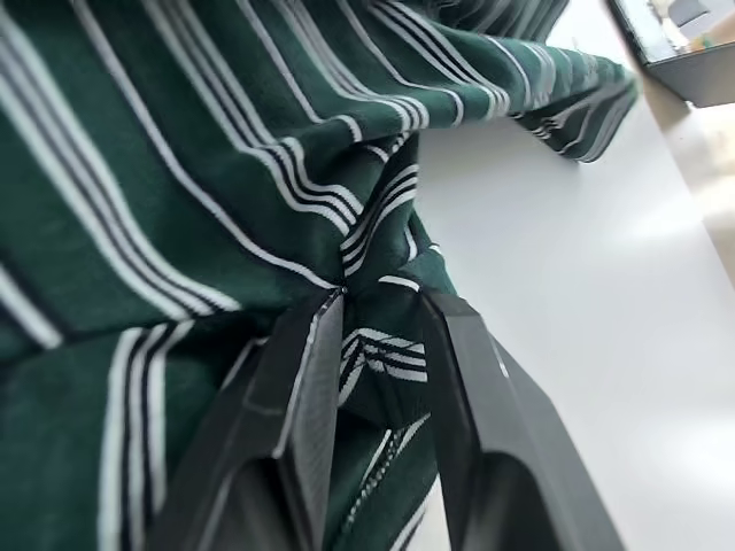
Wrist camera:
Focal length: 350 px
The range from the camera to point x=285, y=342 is 6.9 centimeters.
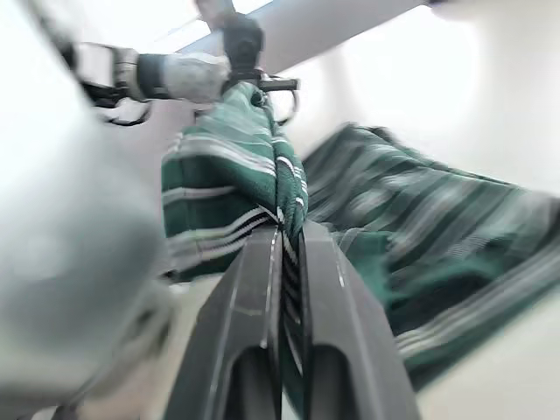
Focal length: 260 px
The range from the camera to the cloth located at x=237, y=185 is 9.6 centimeters.
